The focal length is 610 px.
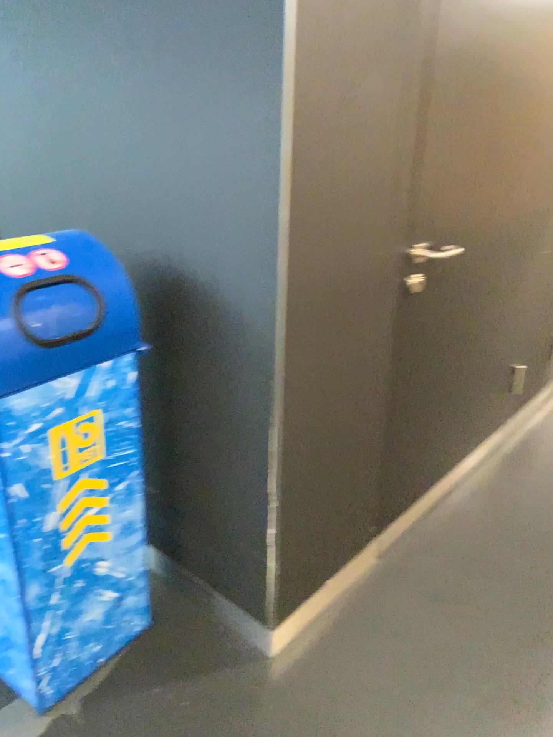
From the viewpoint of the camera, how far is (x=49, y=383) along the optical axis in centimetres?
125

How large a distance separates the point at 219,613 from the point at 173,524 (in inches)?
11.4

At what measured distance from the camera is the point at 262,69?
45.8 inches

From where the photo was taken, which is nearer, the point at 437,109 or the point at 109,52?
the point at 109,52

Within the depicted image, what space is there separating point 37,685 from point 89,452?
23.0 inches

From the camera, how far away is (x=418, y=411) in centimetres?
196

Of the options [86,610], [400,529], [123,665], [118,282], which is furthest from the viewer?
[400,529]

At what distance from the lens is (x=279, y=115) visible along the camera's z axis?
1.16 metres

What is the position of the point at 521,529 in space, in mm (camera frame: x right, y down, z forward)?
(878, 605, 2182)

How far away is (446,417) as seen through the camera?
84.6 inches

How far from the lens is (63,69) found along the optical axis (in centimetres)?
157

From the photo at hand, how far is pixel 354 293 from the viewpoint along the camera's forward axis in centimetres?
149

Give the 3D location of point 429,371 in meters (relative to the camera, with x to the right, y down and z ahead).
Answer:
(0.49, 0.03, 1.94)

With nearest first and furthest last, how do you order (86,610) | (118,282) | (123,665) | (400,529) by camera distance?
(118,282) → (86,610) → (123,665) → (400,529)

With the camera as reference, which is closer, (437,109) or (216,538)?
(437,109)

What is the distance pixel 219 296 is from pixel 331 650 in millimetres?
1020

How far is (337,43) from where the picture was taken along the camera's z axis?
1.19 meters

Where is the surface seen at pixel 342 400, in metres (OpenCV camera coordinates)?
(0.17, 0.10, 1.58)

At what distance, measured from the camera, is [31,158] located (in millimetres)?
1790

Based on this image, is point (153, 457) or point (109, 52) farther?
point (153, 457)

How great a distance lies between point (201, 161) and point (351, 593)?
4.34ft

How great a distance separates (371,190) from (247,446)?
0.68 m

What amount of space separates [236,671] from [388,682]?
15.7 inches
